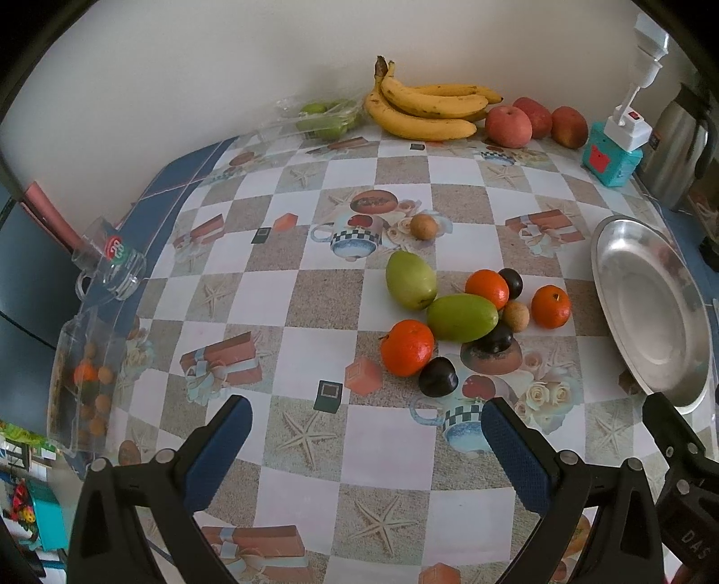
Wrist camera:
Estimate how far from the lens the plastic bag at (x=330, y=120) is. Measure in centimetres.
32.6 cm
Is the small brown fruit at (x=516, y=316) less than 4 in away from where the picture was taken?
nope
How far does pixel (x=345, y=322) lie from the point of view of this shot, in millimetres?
229 mm
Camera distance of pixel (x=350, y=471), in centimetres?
17.7 cm
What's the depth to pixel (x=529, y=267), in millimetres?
226 mm
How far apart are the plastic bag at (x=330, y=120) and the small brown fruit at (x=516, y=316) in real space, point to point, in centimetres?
35.8 cm
